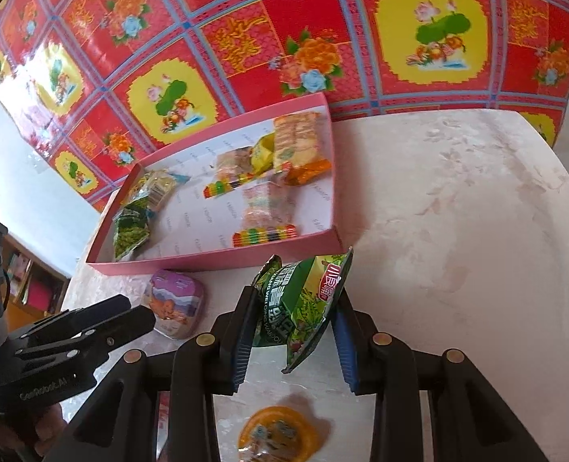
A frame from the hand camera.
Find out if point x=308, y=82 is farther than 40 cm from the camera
No.
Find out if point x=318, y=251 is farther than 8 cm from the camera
Yes.
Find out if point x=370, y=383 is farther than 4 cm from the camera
Yes.
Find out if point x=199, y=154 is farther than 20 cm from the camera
Yes.
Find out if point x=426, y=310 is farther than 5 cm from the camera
Yes.
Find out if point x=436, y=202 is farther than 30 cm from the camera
No.
